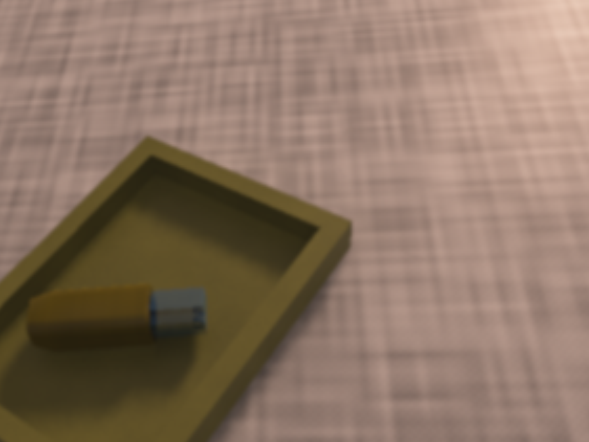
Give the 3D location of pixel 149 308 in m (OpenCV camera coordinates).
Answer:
(-0.040, 0.024, 0.204)

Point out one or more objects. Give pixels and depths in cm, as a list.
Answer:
- plug (114, 317): 20.1 cm
- tray (139, 388): 20.1 cm

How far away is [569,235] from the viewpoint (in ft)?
0.776

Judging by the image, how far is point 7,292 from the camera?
0.700 ft

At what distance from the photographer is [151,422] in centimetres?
19.5

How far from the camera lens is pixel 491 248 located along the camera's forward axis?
0.768 ft

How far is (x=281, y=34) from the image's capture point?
0.310 meters

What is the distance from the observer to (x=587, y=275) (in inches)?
8.91

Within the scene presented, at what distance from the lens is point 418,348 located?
211 mm

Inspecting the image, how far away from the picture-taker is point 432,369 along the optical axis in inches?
8.15
